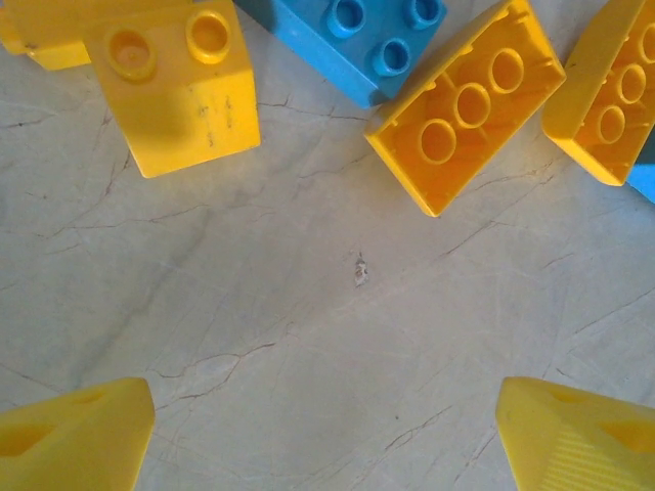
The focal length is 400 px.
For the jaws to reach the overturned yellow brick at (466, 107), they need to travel 2 inches right, 2 inches up and 2 inches forward.
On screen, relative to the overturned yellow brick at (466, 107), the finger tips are lower.
